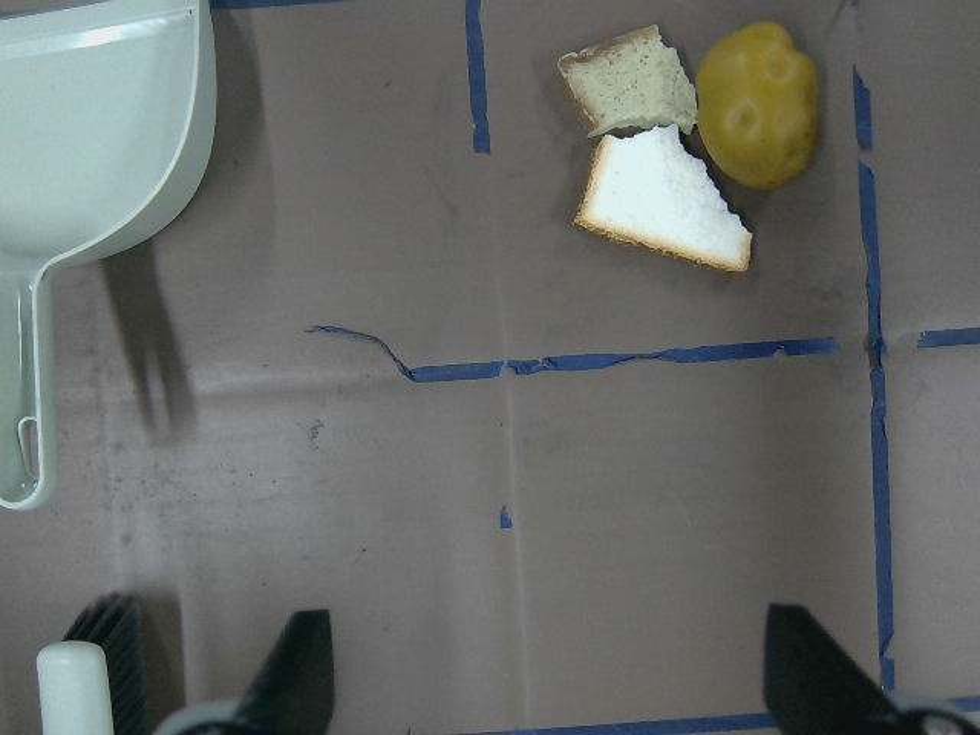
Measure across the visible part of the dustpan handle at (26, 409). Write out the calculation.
True size ≈ 12.6 cm
Edges: (26, 271), (26, 509)
Size in the image = 509 - 271 = 238 px
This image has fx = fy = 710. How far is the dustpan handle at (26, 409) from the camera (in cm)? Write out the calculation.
Depth = focal length · true size / size in the image = 710 · 12.6 / 238 = 37.6 cm
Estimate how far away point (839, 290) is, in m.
0.444
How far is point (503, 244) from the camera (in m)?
0.443
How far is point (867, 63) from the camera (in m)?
0.436
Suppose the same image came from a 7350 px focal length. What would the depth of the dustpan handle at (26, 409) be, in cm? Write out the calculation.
Depth = focal length · true size / size in the image = 7350 · 12.6 / 238 = 389.1 cm
